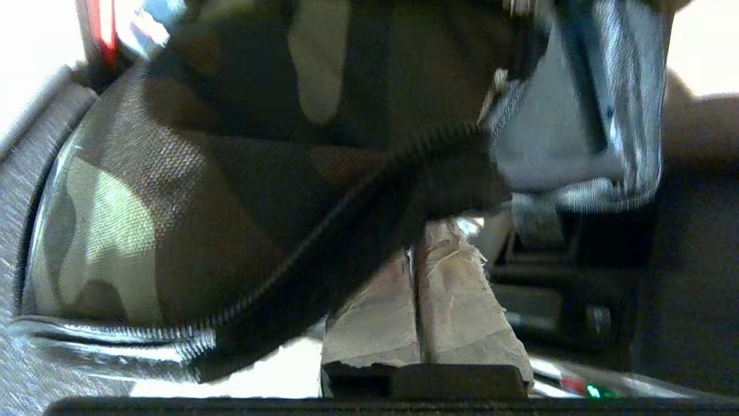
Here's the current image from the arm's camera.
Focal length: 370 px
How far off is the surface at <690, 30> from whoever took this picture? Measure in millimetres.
284 millimetres
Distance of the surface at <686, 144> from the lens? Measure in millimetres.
379 millimetres
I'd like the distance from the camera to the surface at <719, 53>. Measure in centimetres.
29.2 centimetres
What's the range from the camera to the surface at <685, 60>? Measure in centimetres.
30.6 centimetres
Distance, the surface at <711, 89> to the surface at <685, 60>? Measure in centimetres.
4.3 centimetres
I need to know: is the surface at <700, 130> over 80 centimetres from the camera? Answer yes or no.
no
